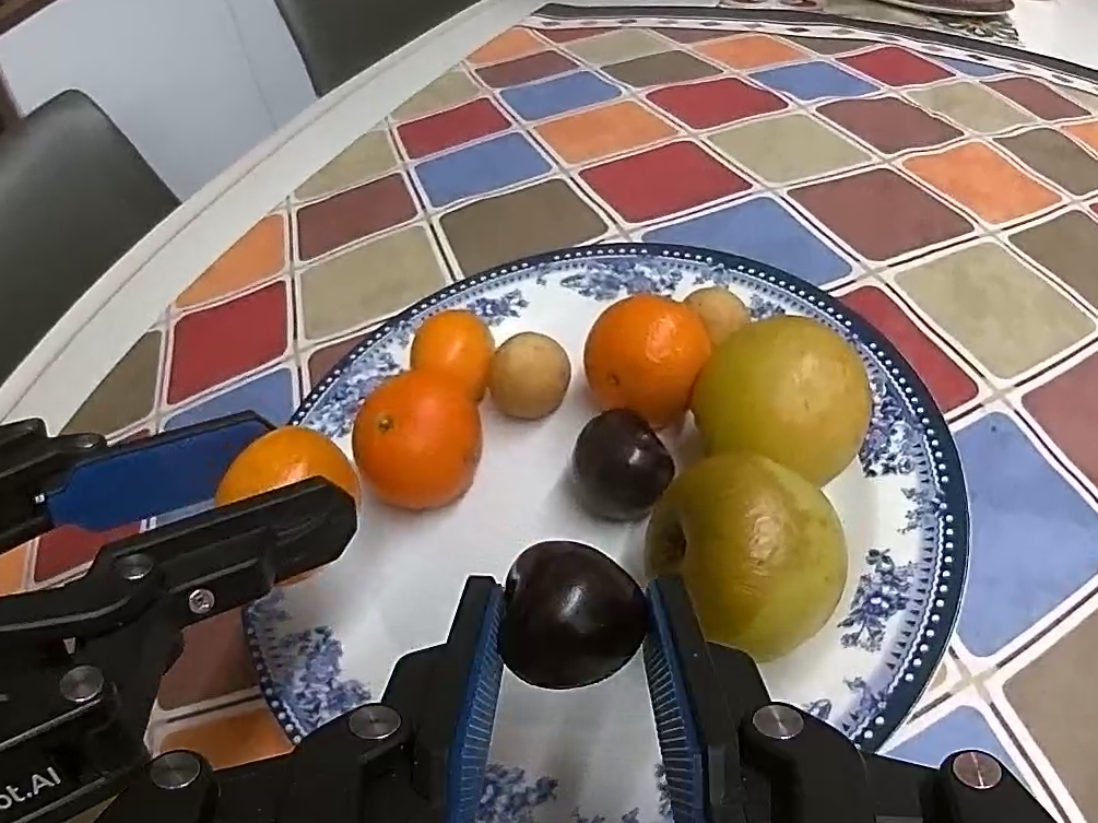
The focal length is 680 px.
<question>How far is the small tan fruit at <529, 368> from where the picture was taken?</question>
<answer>20.9 centimetres</answer>
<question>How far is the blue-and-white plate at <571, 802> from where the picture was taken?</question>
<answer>13.4 centimetres</answer>
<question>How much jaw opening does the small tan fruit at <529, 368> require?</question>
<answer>2.6 centimetres</answer>
